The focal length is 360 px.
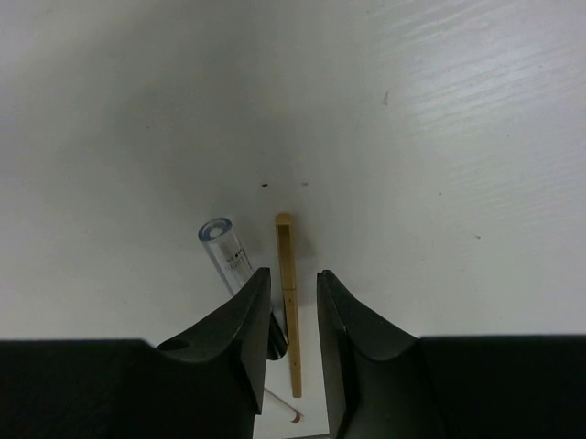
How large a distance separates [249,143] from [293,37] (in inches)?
1.44

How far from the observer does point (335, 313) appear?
95 millimetres

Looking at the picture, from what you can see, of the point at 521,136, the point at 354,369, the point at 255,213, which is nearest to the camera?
the point at 354,369

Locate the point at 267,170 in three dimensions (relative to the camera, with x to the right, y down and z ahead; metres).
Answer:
(-0.011, -0.019, 0.130)

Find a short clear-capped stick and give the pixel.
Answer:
(225, 249)

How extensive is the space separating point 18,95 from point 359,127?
0.110m

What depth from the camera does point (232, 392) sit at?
0.212ft

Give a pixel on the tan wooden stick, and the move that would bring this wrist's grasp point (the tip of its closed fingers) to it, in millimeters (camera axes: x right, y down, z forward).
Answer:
[288, 311], offset (-3, 22, 31)

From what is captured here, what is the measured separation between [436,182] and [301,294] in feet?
0.270

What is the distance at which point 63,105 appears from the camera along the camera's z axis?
0.116m

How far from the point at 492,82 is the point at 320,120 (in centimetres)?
5.3

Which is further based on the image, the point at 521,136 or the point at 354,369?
the point at 521,136

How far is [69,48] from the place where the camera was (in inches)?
4.10

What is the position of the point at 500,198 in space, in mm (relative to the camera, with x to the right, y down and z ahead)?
(76, -10, 135)

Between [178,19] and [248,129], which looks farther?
[248,129]

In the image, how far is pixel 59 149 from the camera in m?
0.126

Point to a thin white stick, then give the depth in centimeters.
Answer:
(282, 404), 25.5 centimeters

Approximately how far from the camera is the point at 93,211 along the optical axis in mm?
144

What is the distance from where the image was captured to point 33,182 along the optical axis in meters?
0.135

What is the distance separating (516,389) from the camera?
3.1cm
